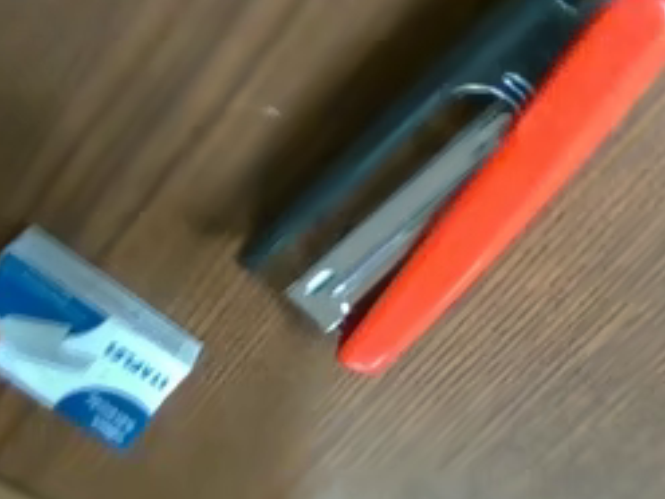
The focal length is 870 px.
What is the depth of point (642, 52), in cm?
16.0
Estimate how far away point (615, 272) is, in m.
0.20
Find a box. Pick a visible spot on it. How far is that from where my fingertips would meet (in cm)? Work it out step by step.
Where the fingertips would meet: pixel (344, 496), depth ≈ 9.5 cm
Box: pixel (52, 325), depth ≈ 20.5 cm
Forward = object depth − fingertip depth = 20.5 − 9.5 = 11.0 cm
Right of the fingertips ≈ -6.9 cm
Down from the fingertips ≈ 0.0 cm
Distance = √(forward² + right² + down²) = √(11.0² + (-6.9)² + 0.0²) = 13.0 cm
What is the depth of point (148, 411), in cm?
21.2
